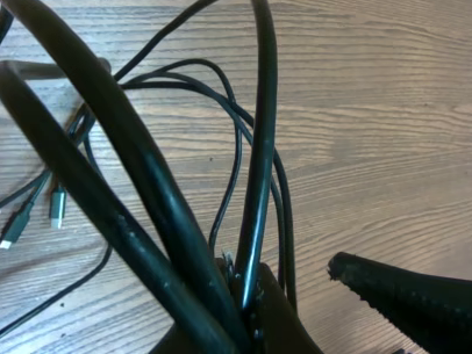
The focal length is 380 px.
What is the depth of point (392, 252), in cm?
55.1
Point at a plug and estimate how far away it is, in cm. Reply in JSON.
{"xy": [20, 218], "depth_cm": 29.8}
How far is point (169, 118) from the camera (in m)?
0.37
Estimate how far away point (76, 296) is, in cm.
32.8
